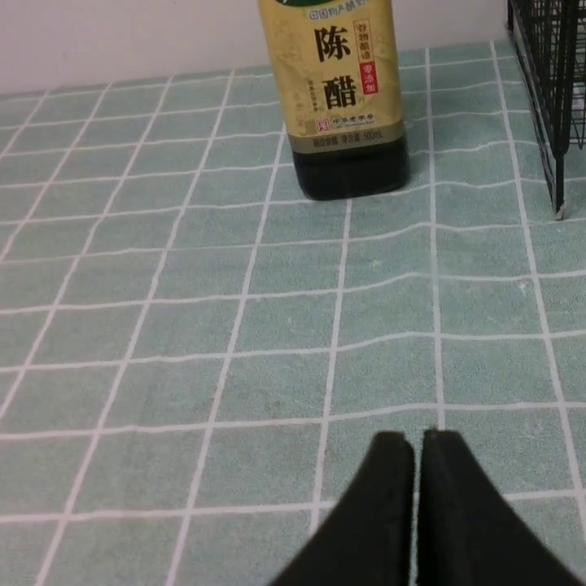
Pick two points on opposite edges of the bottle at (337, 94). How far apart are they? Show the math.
Actual span ≈ 5.9 cm
Edges: (280, 101), (400, 88)
Span in the image = √((400 - 280)² + (101 - 88)²) = 121 px
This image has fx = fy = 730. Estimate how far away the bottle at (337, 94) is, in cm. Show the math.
Distance = focal length × actual span / span in the image = 730 × 5.9 / 121 = 35.6 cm
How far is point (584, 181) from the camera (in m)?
0.40
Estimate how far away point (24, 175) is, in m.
0.46
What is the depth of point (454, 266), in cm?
35.1
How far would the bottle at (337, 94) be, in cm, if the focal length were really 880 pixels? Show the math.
Distance = focal length × actual span / span in the image = 880 × 5.9 / 121 = 42.9 cm
